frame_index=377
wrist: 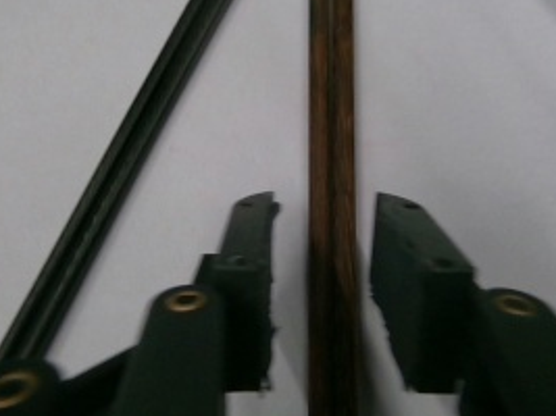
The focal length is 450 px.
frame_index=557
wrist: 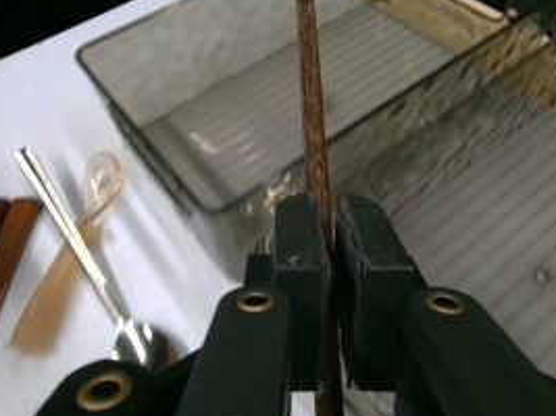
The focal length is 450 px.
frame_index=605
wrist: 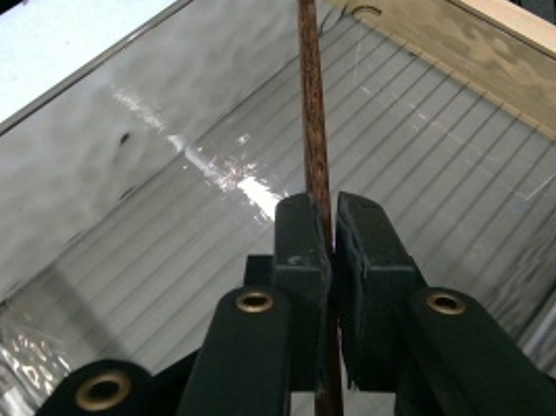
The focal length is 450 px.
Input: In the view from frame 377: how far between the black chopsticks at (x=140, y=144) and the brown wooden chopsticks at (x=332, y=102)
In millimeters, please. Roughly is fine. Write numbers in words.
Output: Fifty-seven millimetres
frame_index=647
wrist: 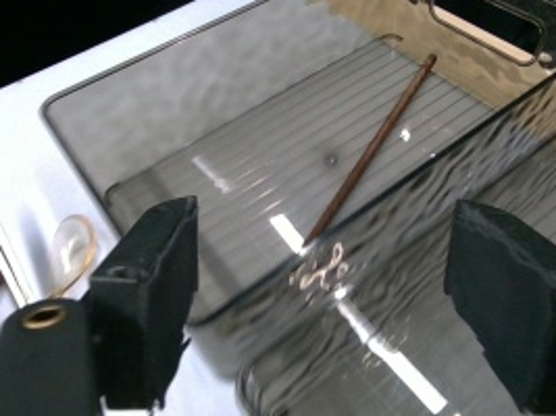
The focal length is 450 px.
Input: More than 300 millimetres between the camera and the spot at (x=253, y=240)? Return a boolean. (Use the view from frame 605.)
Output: False
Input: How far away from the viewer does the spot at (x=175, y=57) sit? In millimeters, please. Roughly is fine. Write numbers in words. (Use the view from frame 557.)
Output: Three hundred eight millimetres
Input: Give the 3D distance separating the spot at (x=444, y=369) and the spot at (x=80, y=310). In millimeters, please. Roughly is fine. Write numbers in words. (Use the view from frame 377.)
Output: Eighty-nine millimetres
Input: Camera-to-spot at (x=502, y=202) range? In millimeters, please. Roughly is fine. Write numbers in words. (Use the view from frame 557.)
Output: Two hundred sixty-eight millimetres
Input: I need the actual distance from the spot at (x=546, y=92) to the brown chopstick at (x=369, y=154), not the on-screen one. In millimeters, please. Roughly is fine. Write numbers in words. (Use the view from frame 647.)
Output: One hundred one millimetres
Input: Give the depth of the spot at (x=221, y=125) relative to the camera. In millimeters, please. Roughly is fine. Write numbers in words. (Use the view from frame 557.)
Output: Three hundred twenty-two millimetres
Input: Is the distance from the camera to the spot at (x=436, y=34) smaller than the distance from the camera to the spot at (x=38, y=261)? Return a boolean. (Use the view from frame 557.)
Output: False
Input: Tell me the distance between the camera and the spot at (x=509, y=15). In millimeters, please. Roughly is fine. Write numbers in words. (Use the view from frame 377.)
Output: One hundred forty-one millimetres
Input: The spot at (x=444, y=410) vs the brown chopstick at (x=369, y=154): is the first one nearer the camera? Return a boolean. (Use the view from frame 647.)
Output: True
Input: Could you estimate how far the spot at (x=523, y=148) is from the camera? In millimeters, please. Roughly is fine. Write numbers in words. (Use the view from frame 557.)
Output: Two hundred eighty-eight millimetres
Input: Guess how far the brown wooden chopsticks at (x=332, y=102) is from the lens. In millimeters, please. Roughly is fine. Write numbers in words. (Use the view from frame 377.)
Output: One hundred thirty-four millimetres
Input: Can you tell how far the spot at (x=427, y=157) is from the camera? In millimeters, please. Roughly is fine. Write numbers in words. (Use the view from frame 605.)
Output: Two hundred fourteen millimetres
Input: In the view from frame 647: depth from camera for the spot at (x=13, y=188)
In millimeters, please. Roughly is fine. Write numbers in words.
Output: Two hundred ninety-nine millimetres
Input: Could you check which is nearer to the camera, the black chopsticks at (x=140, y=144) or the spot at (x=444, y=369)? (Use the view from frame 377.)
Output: The spot at (x=444, y=369)
